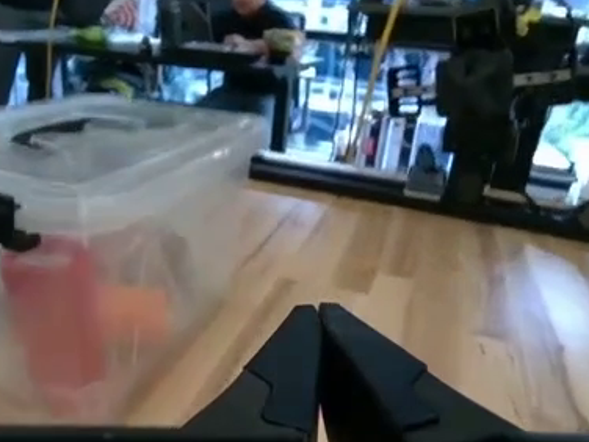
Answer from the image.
measured distance the surface at (x=57, y=206) to the surface at (x=216, y=386) - 17.8 centimeters
distance from the surface at (x=35, y=391) to the surface at (x=583, y=226) - 68.5 centimeters
the surface at (x=57, y=206) depth (from camera) - 21.7 centimeters
